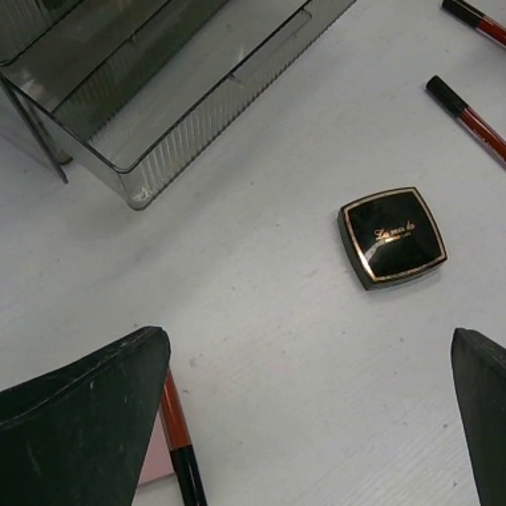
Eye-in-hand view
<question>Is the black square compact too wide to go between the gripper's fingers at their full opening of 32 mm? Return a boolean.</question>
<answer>true</answer>
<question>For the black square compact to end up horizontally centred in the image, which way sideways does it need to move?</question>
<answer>left</answer>
